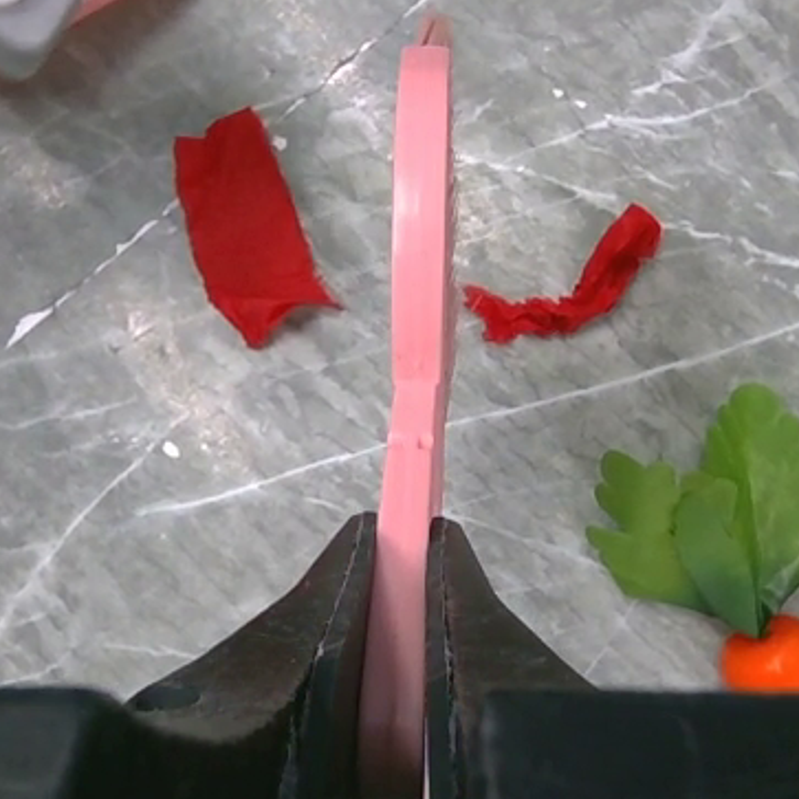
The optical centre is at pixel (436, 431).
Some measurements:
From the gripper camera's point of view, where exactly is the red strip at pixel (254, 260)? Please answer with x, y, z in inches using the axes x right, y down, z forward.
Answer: -3.1, -2.9, 14.7
